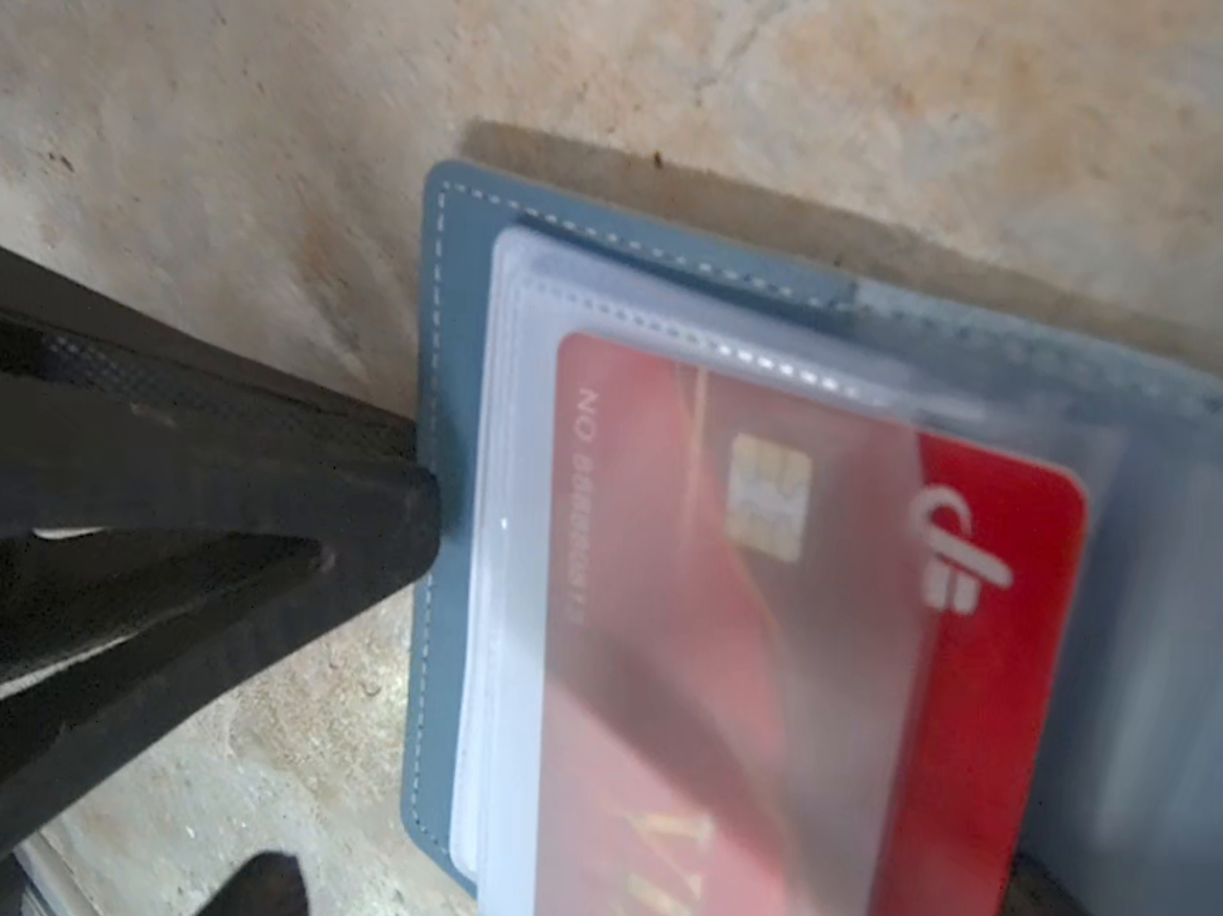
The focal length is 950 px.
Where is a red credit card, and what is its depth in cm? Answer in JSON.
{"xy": [806, 568], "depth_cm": 9.3}
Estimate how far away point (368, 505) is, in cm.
12.0
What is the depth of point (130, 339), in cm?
11.8
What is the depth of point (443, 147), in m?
0.127
